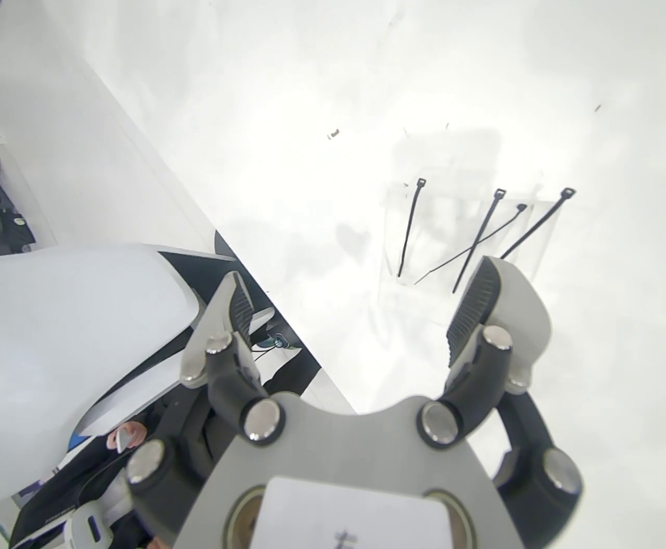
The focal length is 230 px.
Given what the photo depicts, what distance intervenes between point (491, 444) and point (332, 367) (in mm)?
179

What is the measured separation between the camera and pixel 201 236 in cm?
155.9

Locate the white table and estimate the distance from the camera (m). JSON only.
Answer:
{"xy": [290, 103], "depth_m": 0.205}

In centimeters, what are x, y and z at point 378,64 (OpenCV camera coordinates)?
(1.8, -13.8, 16.6)

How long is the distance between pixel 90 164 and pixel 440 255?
2853 millimetres

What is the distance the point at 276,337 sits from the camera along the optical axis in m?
0.819

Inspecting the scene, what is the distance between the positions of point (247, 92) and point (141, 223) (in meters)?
2.247

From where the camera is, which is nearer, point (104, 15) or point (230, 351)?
point (230, 351)

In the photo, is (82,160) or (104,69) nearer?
(104,69)

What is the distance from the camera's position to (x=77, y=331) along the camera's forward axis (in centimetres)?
24.6

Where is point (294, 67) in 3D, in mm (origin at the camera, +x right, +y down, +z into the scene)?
(-49, -158, 194)

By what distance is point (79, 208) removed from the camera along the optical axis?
218.8 centimetres

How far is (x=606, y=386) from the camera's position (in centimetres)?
16.7

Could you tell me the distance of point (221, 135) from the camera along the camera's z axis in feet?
0.826

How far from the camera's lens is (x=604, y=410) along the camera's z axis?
17.2 centimetres

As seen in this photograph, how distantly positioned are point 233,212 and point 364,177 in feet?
0.585

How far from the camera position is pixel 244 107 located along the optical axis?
22.8 centimetres

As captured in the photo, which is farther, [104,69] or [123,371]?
[104,69]
